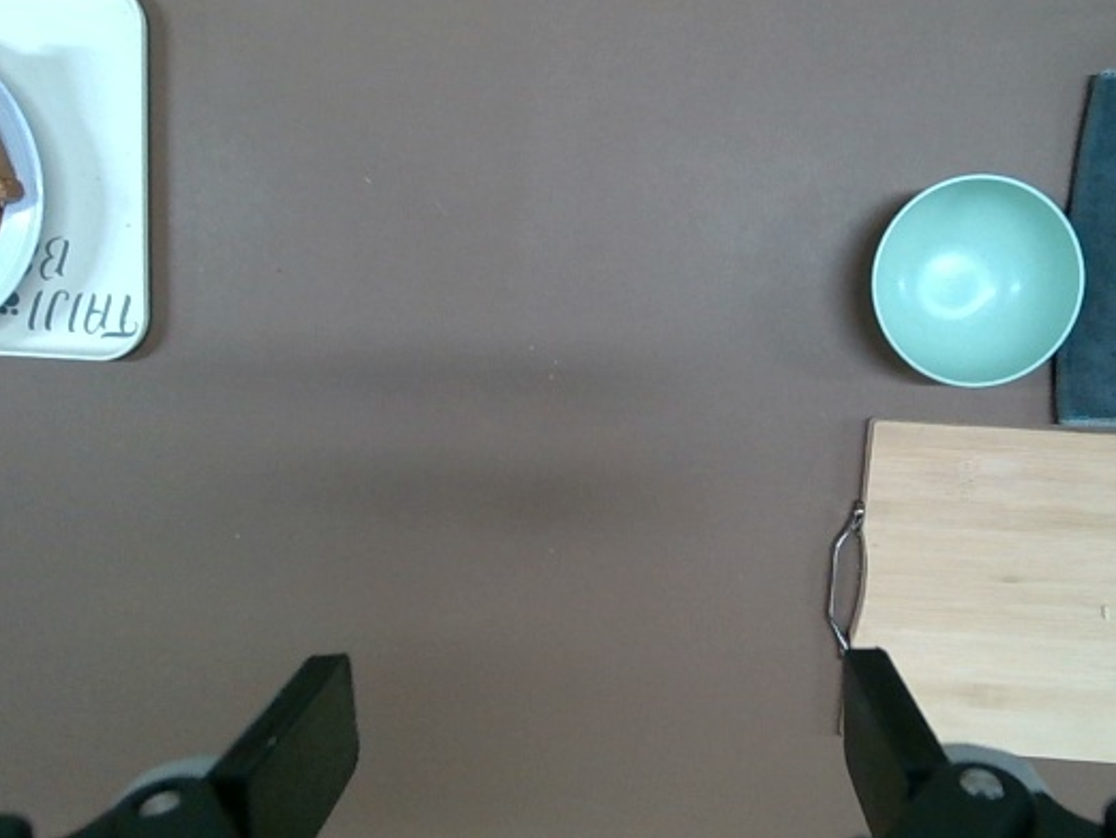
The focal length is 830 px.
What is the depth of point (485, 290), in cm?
58.1
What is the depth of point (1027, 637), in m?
0.583
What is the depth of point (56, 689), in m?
0.619
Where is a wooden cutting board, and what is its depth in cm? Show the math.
Pixel: (1033, 609)
Endpoints: (1079, 760), (1107, 433)
Size in the image = √((1107 − 1079)² + (760 − 433)²) = 328 px
Real size ≈ 23.8 cm
Distance = focal length × real size ÷ size in the image = 830 × 23.8 ÷ 328 = 60.2 cm
